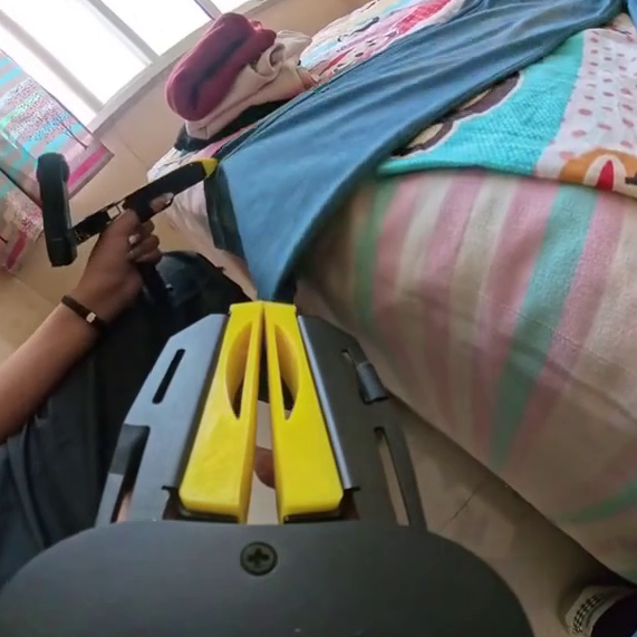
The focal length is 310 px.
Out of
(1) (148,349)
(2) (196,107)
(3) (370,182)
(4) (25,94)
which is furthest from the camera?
(4) (25,94)

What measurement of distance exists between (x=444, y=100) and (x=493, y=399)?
229 mm

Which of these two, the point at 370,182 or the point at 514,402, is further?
the point at 370,182

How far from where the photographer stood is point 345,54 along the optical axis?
23.83 inches

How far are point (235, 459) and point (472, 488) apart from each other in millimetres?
782

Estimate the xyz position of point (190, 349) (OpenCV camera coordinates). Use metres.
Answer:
(-0.039, 0.010, 0.090)

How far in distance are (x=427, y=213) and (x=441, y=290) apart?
0.049 metres

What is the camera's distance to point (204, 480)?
59 millimetres

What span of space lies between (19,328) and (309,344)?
1.488 m

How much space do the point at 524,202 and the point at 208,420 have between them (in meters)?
0.178

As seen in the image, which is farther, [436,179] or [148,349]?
[148,349]

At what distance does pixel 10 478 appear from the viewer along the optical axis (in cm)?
17.1

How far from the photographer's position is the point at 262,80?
1.677 feet

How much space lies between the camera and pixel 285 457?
0.067m

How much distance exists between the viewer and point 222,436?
0.226ft

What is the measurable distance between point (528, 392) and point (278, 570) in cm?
17.8

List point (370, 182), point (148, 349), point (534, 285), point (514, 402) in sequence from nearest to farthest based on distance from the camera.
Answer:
1. point (534, 285)
2. point (514, 402)
3. point (370, 182)
4. point (148, 349)

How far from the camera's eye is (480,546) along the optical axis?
0.555m

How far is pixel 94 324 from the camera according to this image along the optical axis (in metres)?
0.274

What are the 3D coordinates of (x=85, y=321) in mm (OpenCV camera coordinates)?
(-243, 4, 268)

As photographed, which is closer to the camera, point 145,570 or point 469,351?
point 145,570

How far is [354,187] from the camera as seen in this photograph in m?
0.234

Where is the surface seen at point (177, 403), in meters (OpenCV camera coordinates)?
(-0.036, 0.022, 0.073)
